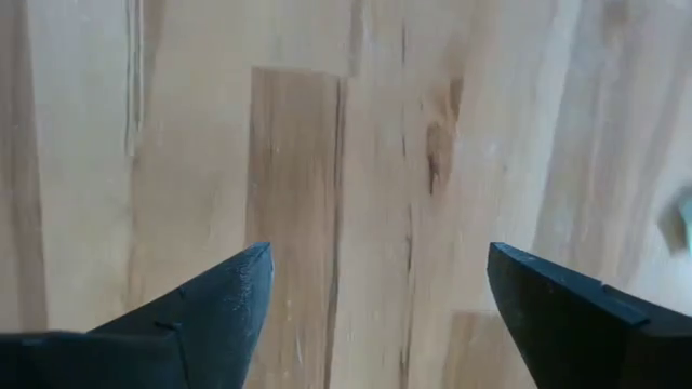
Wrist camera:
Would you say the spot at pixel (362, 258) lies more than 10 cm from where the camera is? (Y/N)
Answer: Y
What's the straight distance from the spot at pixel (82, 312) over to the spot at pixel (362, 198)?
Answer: The direct distance between the spot at pixel (82, 312) and the spot at pixel (362, 198) works out to 14.1 cm.
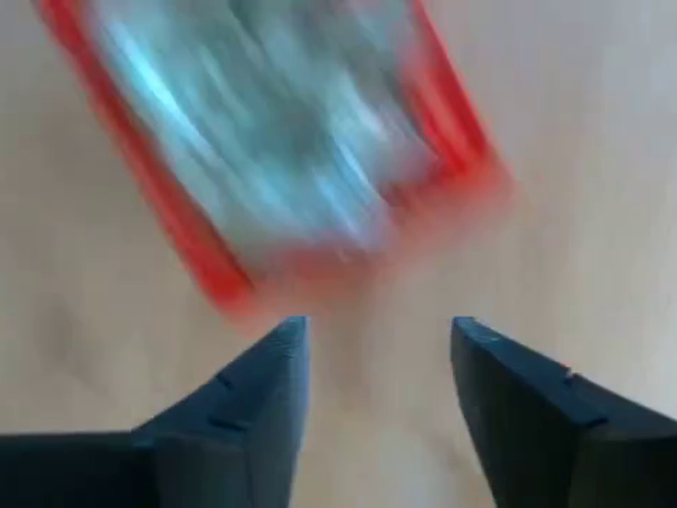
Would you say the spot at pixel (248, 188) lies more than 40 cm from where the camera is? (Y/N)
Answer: N
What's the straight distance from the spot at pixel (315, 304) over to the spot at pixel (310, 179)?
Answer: The direct distance between the spot at pixel (315, 304) and the spot at pixel (310, 179) works out to 6.8 cm.
